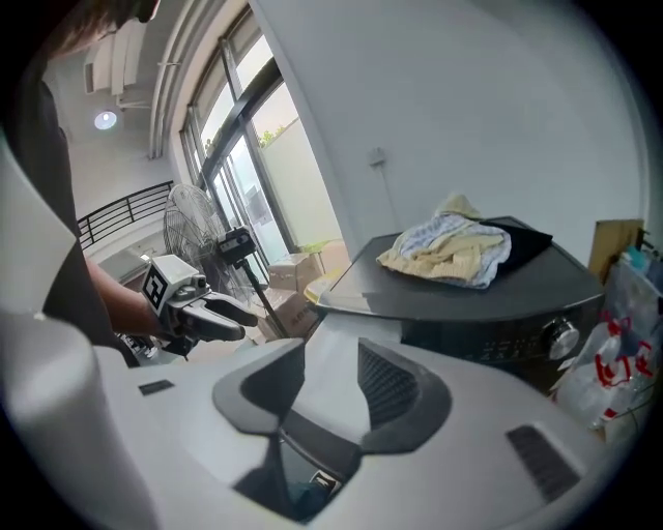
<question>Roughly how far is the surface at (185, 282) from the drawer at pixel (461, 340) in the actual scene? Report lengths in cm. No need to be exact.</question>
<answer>47 centimeters</answer>
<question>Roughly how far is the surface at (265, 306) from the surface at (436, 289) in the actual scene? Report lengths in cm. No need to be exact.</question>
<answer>90 centimeters</answer>
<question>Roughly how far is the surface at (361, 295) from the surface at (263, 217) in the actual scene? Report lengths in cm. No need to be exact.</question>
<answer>203 centimeters</answer>
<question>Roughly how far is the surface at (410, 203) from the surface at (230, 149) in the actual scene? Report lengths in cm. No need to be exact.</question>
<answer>244 centimeters</answer>
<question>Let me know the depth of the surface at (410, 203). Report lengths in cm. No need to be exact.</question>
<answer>77 centimeters</answer>
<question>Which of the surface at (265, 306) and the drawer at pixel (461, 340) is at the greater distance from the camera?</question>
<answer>the surface at (265, 306)</answer>
